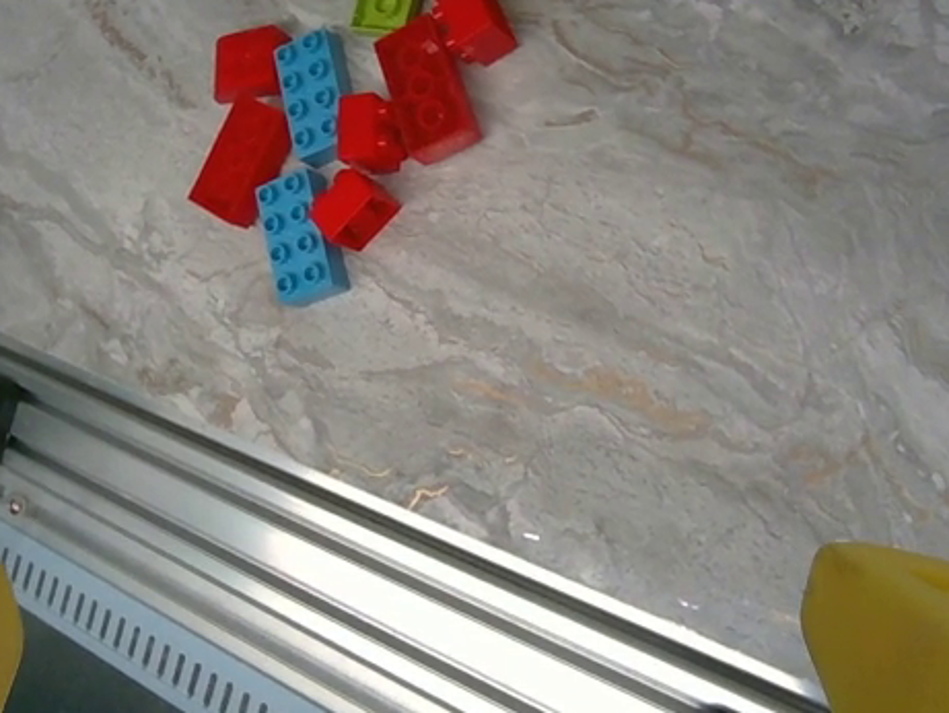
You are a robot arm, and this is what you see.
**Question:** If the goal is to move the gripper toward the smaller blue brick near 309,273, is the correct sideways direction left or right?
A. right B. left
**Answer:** B

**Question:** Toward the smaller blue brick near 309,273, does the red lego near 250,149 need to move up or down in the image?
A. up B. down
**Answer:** B

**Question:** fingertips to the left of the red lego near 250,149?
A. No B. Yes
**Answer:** A

